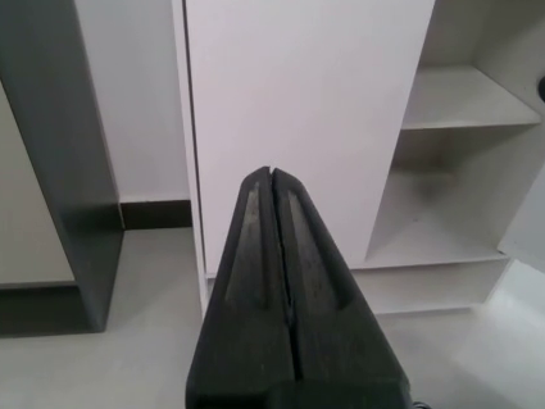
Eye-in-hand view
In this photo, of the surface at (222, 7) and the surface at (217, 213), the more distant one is the surface at (217, 213).
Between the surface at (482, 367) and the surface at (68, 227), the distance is 66 centimetres.
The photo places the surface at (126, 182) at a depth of 81 centimetres.
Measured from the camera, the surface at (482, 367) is 69 centimetres away.
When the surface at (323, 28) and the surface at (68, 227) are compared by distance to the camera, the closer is the surface at (323, 28).
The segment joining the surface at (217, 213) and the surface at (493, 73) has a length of 50 centimetres.
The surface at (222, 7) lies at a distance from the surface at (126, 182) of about 50 centimetres.
